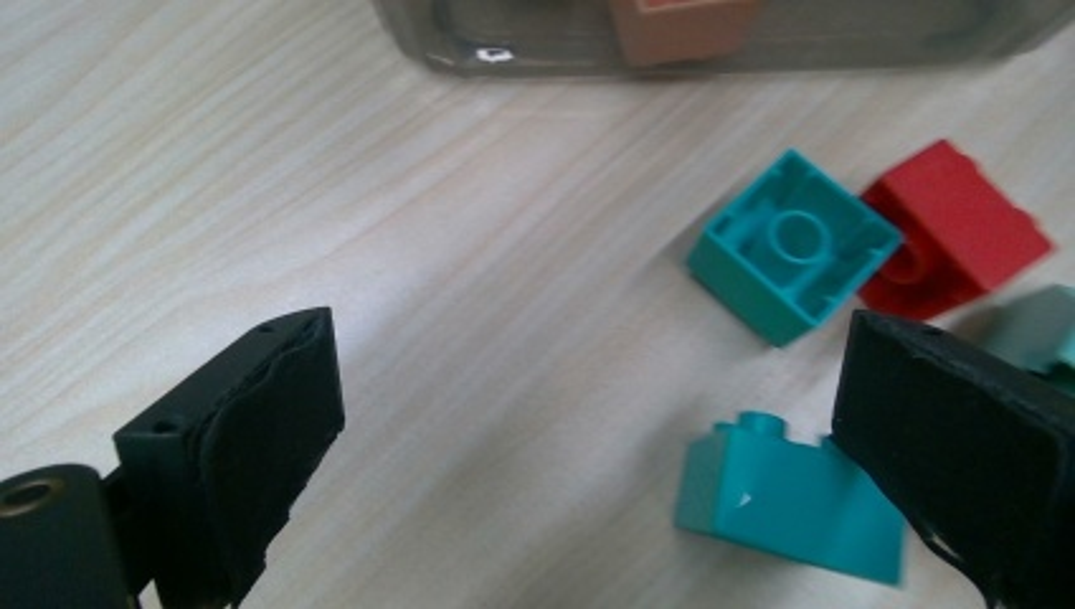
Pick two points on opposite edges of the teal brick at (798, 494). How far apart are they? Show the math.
Actual size ≈ 2.1 cm
Edge pixels: (781, 556), (812, 447)
Size in pixels = √((812 − 781)² + (556 − 447)²) = 113 px
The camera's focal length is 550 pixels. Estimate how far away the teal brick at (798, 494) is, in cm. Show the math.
Distance = focal length × actual size / size in pixels = 550 × 2.1 / 113 = 10.2 cm
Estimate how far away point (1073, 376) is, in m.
0.110
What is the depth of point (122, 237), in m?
0.148
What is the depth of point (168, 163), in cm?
15.5
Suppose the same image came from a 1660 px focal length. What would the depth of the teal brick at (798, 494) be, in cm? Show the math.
Distance = focal length × actual size / size in pixels = 1660 × 2.1 / 113 = 30.8 cm
